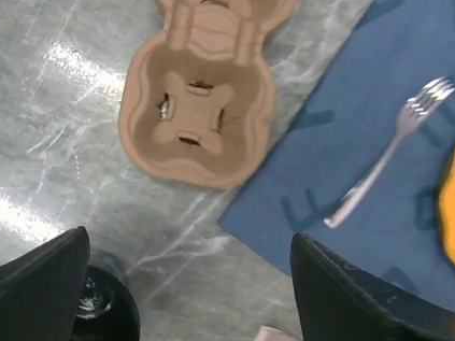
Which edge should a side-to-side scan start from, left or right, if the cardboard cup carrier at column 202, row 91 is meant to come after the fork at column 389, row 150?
right
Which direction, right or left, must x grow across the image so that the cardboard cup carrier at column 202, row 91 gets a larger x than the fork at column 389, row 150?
left
